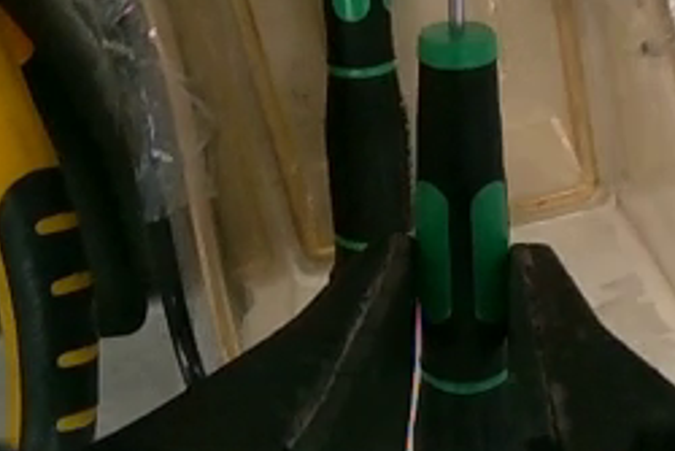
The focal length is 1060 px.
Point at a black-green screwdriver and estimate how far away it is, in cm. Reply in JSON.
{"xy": [463, 436], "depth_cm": 14.3}
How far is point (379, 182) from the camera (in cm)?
18.2
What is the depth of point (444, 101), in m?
0.135
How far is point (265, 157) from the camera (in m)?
0.210
